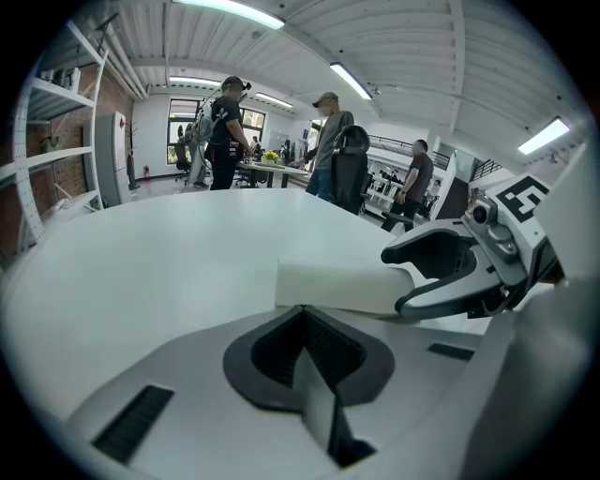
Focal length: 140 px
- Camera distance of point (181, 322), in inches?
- 3.3 inches.
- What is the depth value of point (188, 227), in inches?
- 7.8 inches.
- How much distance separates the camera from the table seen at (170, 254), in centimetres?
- 14.1 centimetres.
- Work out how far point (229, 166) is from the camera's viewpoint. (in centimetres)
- 125.3 centimetres.
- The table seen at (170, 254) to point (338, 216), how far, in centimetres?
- 37.8 centimetres.
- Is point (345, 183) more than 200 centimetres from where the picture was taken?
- No.
